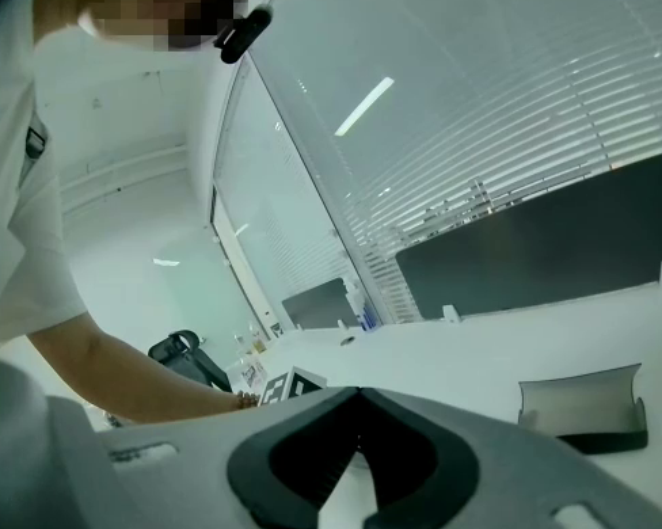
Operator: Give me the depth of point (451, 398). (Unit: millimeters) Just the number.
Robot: 278
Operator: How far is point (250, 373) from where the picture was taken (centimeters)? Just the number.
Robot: 62.0
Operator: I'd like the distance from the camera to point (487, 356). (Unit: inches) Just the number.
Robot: 12.3
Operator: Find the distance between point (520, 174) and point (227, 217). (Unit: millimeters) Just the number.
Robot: 1935
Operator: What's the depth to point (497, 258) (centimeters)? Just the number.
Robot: 36.5
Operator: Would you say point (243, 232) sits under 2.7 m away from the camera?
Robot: Yep
